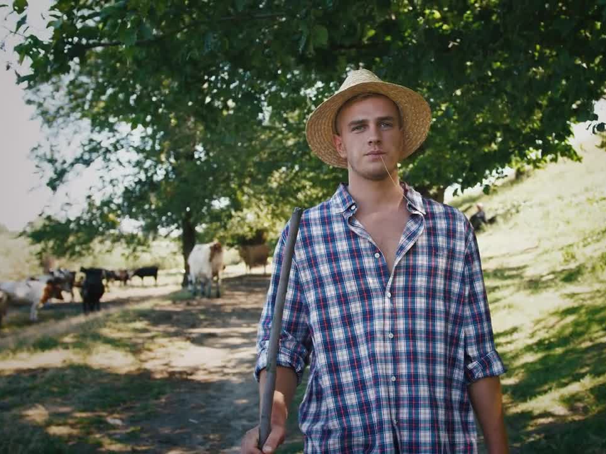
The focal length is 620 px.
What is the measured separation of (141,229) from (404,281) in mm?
24570

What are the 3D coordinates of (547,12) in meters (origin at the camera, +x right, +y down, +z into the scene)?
(2.36, -2.08, 5.83)

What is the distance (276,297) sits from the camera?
92.6 inches

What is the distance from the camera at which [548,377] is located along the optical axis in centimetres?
773

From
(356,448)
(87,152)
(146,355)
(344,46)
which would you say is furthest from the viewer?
(87,152)

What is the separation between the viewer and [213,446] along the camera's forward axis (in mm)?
6988

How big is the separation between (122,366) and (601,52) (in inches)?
353

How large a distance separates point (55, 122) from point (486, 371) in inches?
974

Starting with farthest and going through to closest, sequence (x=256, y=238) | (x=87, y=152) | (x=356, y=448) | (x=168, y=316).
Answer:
(x=256, y=238) → (x=87, y=152) → (x=168, y=316) → (x=356, y=448)

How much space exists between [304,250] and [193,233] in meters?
27.2

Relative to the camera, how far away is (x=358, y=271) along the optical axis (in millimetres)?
2436

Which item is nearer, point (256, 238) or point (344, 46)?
point (344, 46)

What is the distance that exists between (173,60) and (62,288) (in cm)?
1964

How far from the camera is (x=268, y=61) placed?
7.31m

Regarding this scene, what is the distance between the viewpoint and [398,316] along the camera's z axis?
7.72ft

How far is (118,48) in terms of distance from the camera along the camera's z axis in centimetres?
743

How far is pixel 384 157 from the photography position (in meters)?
2.56

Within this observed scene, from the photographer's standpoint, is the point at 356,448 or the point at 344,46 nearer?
the point at 356,448

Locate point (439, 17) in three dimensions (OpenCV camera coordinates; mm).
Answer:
(1939, -2982, 8691)

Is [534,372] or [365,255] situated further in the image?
[534,372]

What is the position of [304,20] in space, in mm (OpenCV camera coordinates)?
(15, -1693, 5064)

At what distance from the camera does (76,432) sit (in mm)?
7226

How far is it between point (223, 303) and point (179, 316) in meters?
4.04
